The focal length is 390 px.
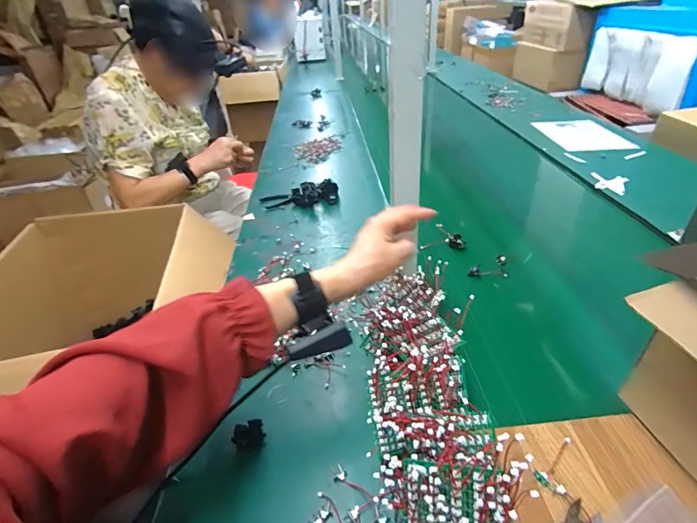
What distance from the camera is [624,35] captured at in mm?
1771

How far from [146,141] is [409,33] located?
0.851 metres

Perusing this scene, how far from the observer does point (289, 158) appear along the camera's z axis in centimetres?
123.2

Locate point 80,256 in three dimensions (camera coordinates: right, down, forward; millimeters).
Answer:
(-690, -9, 1024)

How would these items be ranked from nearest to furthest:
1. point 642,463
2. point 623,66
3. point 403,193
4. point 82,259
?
point 642,463 < point 403,193 < point 82,259 < point 623,66

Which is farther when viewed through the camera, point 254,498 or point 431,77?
point 431,77

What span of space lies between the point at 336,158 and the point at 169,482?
970 mm

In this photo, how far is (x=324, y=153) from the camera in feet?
4.055

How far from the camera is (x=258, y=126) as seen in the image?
2.495 meters

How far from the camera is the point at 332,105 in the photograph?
1.784 meters

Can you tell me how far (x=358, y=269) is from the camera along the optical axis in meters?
0.412

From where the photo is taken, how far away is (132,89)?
1.067 metres

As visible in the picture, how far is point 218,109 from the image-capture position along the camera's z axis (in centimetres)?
240.3

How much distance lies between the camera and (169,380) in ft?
1.052

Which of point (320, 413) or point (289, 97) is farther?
point (289, 97)

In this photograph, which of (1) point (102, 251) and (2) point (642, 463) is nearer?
(2) point (642, 463)

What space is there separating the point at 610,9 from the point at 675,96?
0.612 m

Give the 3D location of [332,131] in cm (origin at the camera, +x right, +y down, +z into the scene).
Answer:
(-5.9, -48.2, 147.4)

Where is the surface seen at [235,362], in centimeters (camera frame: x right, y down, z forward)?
(-10.3, 9.3, 35.1)

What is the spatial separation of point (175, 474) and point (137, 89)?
1027 mm

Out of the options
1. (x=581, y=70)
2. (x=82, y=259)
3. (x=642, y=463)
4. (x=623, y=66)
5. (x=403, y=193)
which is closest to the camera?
(x=642, y=463)

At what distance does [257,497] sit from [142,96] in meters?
1.084

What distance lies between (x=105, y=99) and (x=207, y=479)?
0.969m
